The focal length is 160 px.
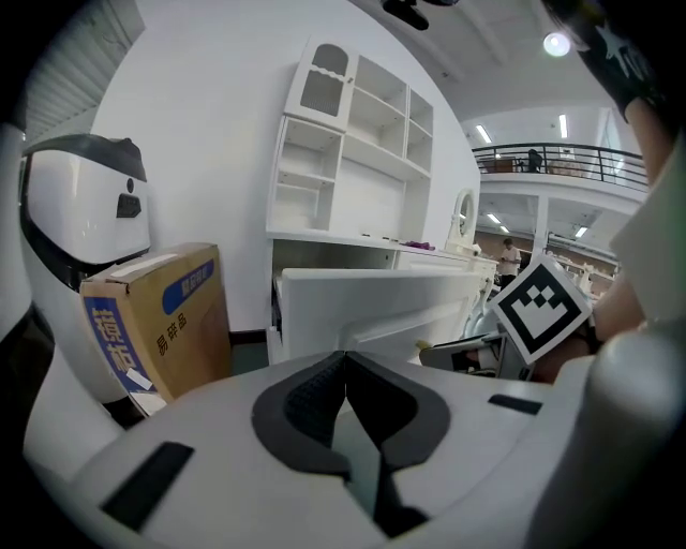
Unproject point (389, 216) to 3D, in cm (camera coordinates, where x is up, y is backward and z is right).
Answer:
(44.5, -117.1, 35.5)

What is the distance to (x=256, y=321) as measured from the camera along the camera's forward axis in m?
0.913

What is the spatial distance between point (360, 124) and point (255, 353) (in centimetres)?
163.4

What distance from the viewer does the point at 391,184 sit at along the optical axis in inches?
43.46

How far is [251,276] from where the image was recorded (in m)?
0.824

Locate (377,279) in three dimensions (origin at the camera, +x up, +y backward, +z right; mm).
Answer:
(-5, -146, 32)

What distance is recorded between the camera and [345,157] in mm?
875

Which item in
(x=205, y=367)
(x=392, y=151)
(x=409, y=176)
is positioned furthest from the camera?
(x=409, y=176)

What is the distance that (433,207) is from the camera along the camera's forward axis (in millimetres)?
1379

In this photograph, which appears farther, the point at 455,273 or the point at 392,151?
the point at 392,151

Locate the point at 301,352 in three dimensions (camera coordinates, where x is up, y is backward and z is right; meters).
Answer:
(-0.072, -0.139, -0.038)

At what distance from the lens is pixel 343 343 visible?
151 millimetres

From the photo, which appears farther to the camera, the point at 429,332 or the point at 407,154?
the point at 407,154

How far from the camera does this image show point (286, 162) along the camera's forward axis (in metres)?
0.753

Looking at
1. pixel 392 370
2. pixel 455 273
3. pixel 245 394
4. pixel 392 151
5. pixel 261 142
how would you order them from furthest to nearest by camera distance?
pixel 392 151 > pixel 261 142 > pixel 455 273 > pixel 392 370 > pixel 245 394

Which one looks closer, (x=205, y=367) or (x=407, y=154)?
(x=205, y=367)

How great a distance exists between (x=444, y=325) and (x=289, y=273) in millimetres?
263

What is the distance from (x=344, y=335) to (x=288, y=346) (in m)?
0.053

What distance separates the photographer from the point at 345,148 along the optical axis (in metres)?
0.769

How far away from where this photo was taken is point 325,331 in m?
0.143

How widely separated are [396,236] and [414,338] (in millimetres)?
1163

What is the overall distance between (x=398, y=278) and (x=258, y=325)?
3.336ft

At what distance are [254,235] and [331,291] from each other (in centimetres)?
81.9
